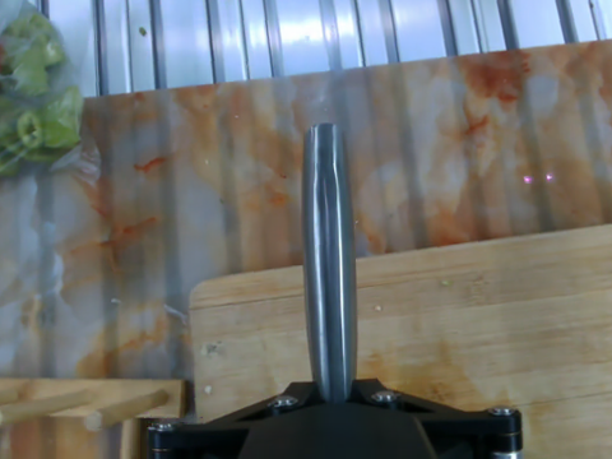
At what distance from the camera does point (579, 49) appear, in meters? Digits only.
0.384

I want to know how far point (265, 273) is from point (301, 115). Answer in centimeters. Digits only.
11.3

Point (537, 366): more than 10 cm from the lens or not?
Yes

